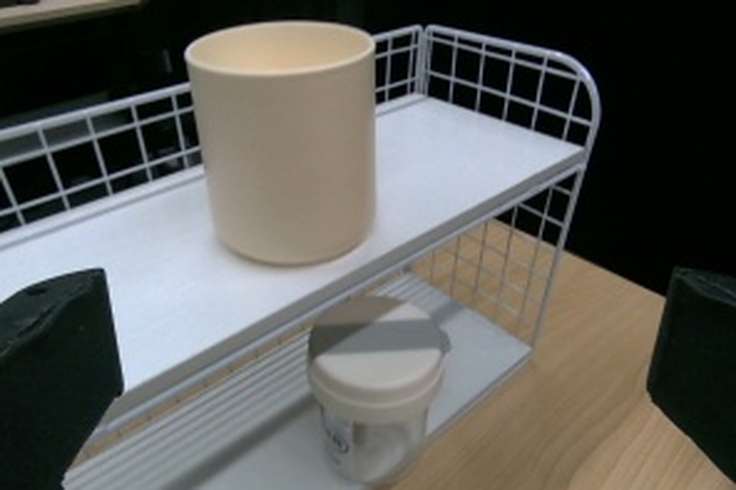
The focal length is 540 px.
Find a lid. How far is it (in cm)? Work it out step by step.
Pixel: (376, 339)
Opposite edges: (309, 359), (441, 359)
Apparent size = 441 - 309 = 132 px
Real size: about 7.5 cm
Distance from the camera = focal length * real size / apparent size = 540 * 7.5 / 132 = 30.7 cm
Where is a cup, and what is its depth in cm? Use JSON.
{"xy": [282, 73], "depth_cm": 19.9}
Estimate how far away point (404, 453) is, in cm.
34.5
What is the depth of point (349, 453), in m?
0.343
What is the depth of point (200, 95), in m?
0.220
